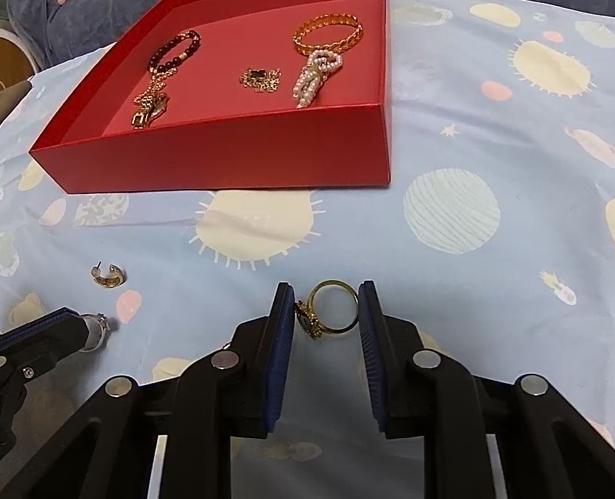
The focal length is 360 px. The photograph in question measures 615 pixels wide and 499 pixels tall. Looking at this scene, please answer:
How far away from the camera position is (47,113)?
1.042 feet

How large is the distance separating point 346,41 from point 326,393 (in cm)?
22.7

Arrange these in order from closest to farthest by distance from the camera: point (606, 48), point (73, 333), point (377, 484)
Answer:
point (377, 484), point (73, 333), point (606, 48)

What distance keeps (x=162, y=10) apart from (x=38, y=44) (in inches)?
41.23

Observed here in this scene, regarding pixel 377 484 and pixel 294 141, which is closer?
pixel 377 484

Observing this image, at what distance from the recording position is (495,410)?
0.222 ft

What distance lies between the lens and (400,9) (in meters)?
0.254

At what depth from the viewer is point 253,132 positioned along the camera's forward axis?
146mm

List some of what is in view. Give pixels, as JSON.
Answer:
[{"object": "gold ring", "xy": [334, 307]}, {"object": "small silver ring", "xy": [98, 327]}]

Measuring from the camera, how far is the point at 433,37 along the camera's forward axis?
0.223 m

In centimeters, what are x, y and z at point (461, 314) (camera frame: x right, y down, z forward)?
(6.1, 2.8, 13.2)

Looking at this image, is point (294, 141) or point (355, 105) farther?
point (294, 141)

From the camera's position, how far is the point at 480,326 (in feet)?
0.420

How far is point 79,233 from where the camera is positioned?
204mm

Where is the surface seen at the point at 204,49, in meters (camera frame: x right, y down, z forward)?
(-0.100, -0.185, 0.288)

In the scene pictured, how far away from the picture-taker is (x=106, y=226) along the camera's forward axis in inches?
7.90

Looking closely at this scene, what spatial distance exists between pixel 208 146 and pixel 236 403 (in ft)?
0.401

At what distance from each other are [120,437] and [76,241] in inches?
7.41
